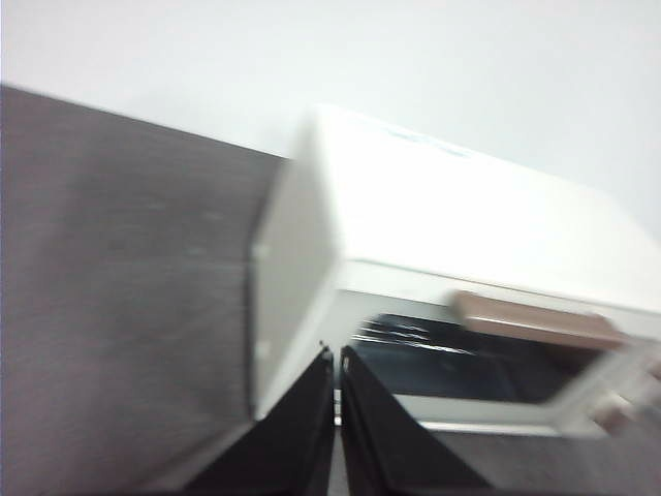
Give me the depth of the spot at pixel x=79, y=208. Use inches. 19.4
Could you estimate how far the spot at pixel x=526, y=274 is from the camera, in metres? 0.314
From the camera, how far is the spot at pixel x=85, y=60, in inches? 23.8
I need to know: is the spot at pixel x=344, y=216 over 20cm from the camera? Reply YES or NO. YES
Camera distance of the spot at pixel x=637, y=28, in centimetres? 65.0
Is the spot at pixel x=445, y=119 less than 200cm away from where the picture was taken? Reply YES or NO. YES
